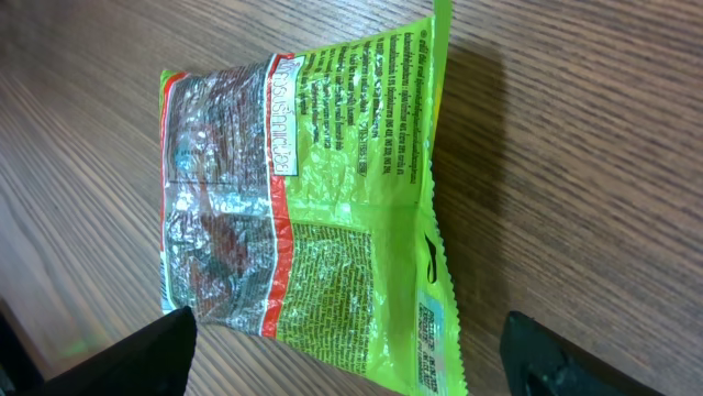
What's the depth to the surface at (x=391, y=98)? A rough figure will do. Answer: 0.12 m, roughly.
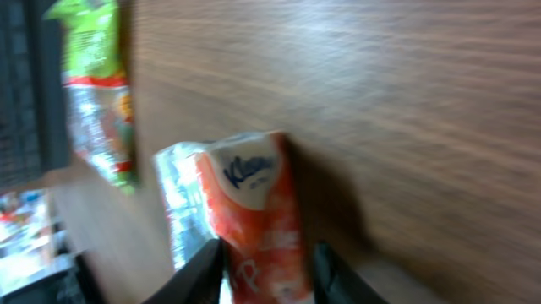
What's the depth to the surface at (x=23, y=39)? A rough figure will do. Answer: 0.37 m, roughly.
